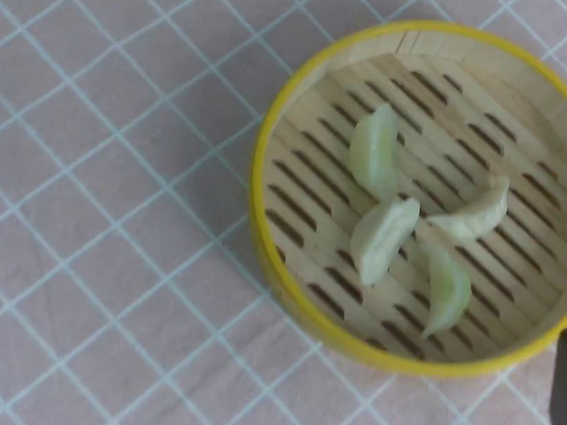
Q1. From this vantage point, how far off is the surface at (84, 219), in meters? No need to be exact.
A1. 0.42 m.

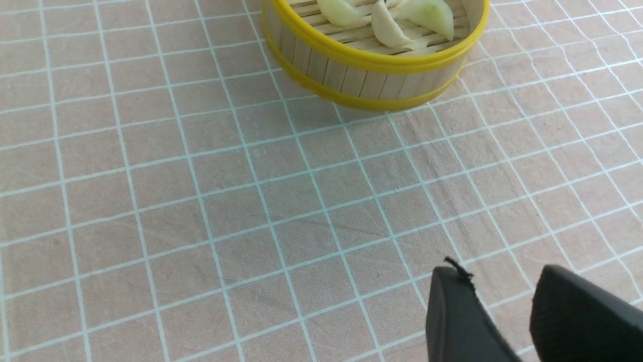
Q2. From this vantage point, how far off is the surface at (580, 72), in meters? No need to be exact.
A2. 0.54 m.

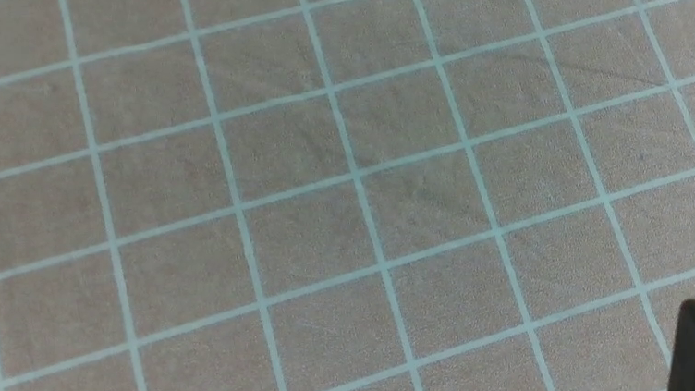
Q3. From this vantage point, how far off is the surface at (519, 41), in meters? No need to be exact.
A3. 0.36 m.

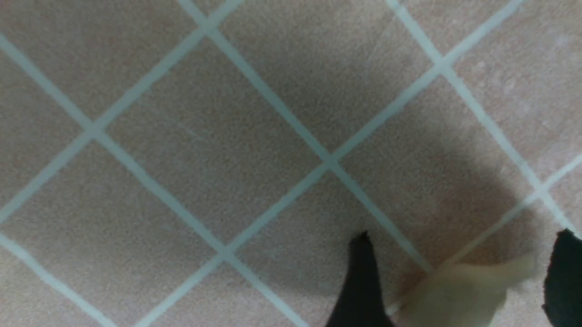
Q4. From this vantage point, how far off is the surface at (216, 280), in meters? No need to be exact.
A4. 0.13 m.

